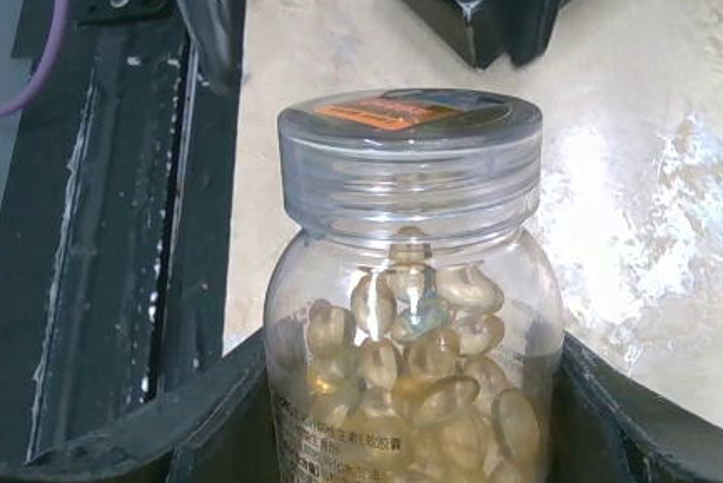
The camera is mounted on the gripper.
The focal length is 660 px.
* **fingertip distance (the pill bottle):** 59 millimeters
